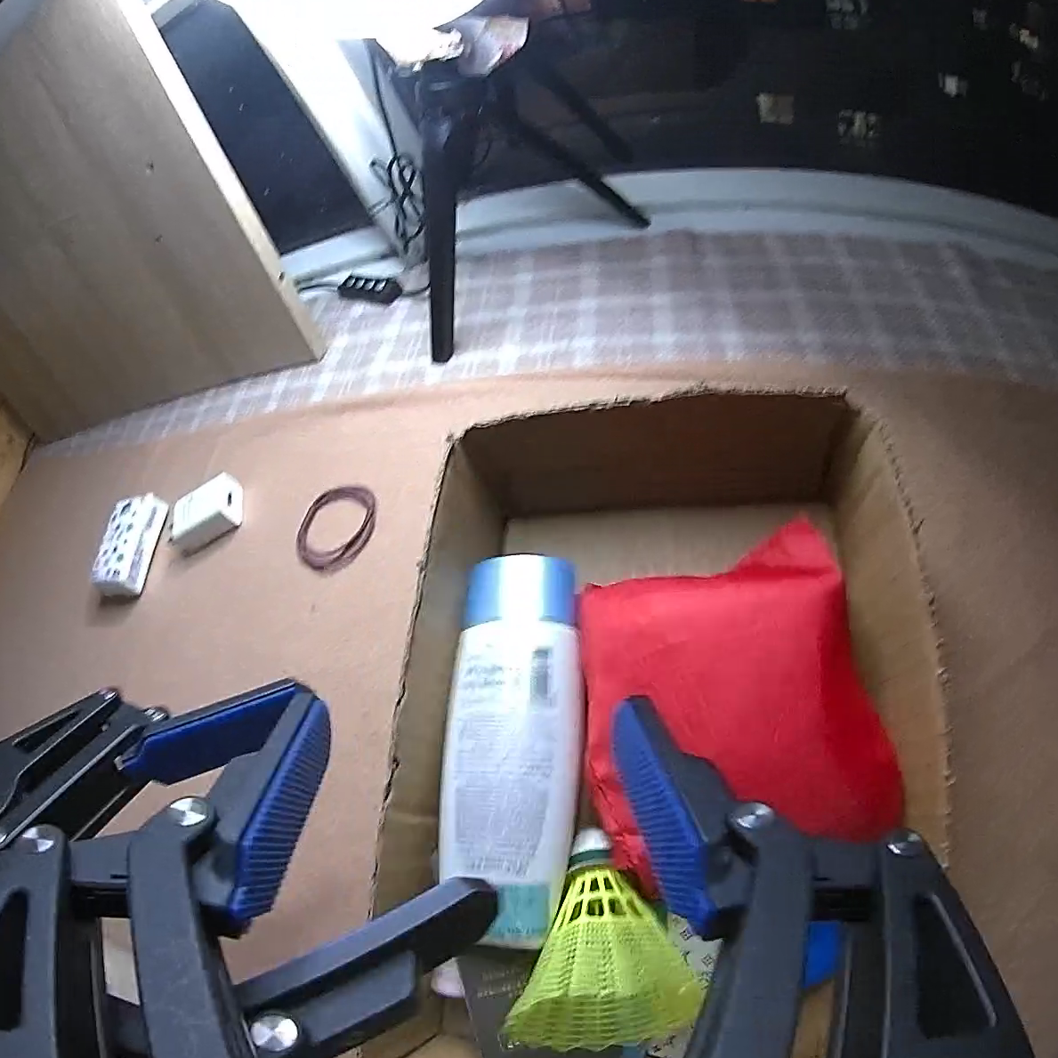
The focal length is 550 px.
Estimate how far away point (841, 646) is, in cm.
14.5
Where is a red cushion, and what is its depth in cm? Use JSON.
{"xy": [734, 684], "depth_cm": 15.0}
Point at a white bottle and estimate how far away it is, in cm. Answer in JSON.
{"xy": [512, 729], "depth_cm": 17.6}
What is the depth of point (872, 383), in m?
0.223
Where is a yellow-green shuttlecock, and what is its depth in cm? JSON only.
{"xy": [601, 960], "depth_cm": 12.3}
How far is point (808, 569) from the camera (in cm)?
15.6
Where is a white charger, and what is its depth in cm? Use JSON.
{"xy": [209, 511], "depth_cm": 33.1}
